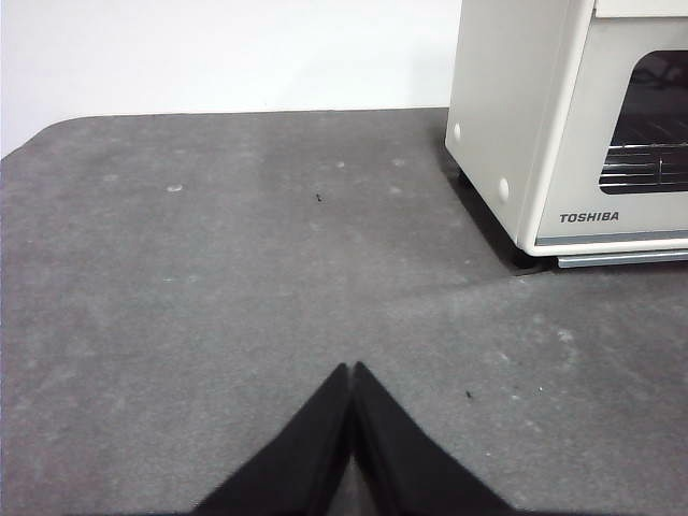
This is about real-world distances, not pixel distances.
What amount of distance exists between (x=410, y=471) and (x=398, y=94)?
70.4 centimetres

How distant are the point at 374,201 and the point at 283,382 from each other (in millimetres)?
237

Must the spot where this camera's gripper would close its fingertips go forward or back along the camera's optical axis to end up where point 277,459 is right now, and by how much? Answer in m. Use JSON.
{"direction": "back", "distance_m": 0.044}

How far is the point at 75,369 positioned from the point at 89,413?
0.04 metres

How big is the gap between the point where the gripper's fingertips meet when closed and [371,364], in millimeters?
171

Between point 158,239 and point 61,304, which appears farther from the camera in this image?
point 158,239

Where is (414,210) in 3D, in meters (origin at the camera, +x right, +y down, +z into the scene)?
(0.058, -0.045, 0.455)

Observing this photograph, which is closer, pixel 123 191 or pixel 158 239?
pixel 158 239

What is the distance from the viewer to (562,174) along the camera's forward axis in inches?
12.18

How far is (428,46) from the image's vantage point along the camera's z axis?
68.8 cm

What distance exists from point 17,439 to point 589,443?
289mm

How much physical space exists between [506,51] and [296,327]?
0.24 m

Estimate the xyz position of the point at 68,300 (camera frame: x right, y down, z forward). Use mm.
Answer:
(-197, 29, 342)

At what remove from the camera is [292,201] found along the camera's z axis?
0.47 m

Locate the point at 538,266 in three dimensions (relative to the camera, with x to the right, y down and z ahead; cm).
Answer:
(14.2, 0.6, 37.5)

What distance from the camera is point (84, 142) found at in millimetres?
604

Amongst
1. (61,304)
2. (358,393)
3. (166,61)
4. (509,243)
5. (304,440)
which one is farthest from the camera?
(166,61)

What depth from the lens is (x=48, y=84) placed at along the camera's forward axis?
66.0cm

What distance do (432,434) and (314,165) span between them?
1.194 ft

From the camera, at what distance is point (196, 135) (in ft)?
2.04

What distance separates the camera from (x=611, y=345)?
30.4 centimetres

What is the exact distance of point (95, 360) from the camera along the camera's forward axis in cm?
29.3

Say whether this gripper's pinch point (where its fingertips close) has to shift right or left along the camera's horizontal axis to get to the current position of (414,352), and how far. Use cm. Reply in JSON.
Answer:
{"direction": "right", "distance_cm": 3.7}

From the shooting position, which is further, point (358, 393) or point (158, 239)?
point (158, 239)

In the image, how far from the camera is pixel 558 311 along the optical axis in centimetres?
33.1

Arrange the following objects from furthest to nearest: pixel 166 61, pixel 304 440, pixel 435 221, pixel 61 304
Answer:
pixel 166 61 > pixel 435 221 > pixel 61 304 > pixel 304 440

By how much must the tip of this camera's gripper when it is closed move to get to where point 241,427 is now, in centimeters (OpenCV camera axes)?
(-5.8, 5.8, 13.1)
